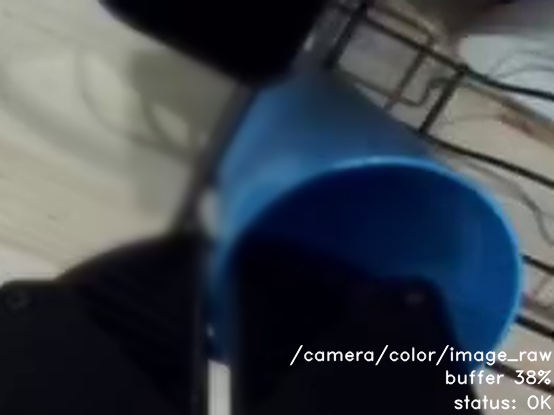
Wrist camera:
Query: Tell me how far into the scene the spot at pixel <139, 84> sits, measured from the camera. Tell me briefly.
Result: That's 28.5 centimeters.
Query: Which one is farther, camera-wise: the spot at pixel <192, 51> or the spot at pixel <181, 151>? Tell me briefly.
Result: I'd go with the spot at pixel <181, 151>.
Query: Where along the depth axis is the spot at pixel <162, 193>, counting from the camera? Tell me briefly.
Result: Its depth is about 30.8 centimeters.
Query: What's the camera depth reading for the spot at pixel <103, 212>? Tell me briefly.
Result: That's 30.7 centimeters.
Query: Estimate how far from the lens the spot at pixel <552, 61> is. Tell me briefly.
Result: Estimated at 26.5 centimeters.
